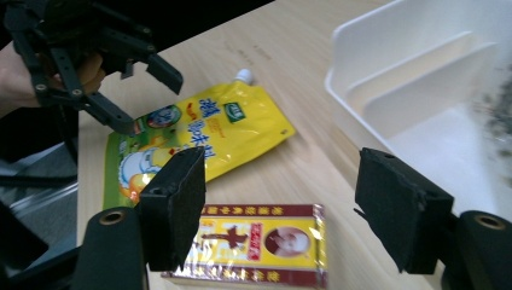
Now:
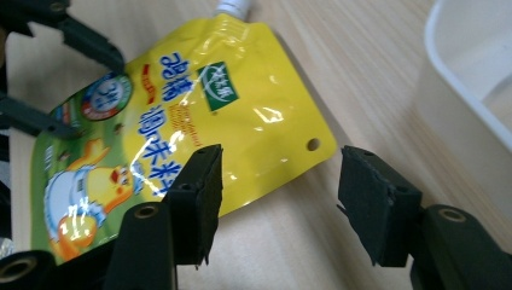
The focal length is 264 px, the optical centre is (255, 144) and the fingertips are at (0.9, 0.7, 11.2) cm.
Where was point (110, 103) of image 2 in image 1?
[166, 120]
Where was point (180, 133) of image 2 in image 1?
[213, 131]
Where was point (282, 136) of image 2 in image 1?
[268, 132]
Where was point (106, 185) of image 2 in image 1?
[166, 156]
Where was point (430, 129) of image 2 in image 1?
[341, 131]
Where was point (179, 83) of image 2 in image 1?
[212, 110]
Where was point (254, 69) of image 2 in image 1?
[254, 105]
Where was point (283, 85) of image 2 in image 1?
[269, 112]
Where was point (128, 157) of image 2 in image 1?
[181, 142]
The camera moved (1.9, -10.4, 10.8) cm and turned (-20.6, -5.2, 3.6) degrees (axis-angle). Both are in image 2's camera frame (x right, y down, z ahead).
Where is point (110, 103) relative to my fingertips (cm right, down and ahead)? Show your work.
Match in image 1: (166, 120)
Lens distortion: small
Without the rotation = (166, 120) rotated by (20.6, 5.2, -3.6) degrees = (180, 24)
Parallax in y = 24 - 103 = -79 px
Pixels from centre = 24 - 144 = -120 px
Depth = (focal length * move down - pixels from centre * move ahead) / parallax = (264 * (-10.4) - (-120) * 10.8) / (-79) = (-2745.6 - (-1296)) / (-79) = -1449.6 / (-79) = 18.3 cm
Right of the camera = (x - centre x) * depth / focal length = (110 - 255) * 18.3 / 264 = -10.1 cm
Down from the camera = (y - centre y) * depth / focal length = (103 - 144) * 18.3 / 264 = -2.8 cm
Offset = (right, down, depth) - fingertips = (-10.1, -2.8, 18.3) - (0.9, 0.7, 11.2) = (-11.0, -3.5, 7.1) cm
Between the fingers? no
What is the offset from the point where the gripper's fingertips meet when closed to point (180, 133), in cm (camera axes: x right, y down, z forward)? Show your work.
Match in image 1: (213, 131)
Lens distortion: small
Without the rotation = (213, 131) rotated by (20.6, 5.2, -3.6) degrees = (231, 33)
Parallax in y = 33 - 133 = -100 px
Pixels from centre = 33 - 144 = -111 px
Depth = (focal length * move down - pixels from centre * move ahead) / parallax = (264 * (-10.4) - (-111) * 10.8) / (-100) = (-2745.6 - (-1198.8)) / (-100) = -1546.8 / (-100) = 15.5 cm
Right of the camera = (x - centre x) * depth / focal length = (180 - 255) * 15.5 / 264 = -4.4 cm
Down from the camera = (y - centre y) * depth / focal length = (133 - 144) * 15.5 / 264 = -0.6 cm
Offset = (right, down, depth) - fingertips = (-4.4, -0.6, 15.5) - (0.9, 0.7, 11.2) = (-5.3, -1.3, 4.3) cm
Between the fingers? no
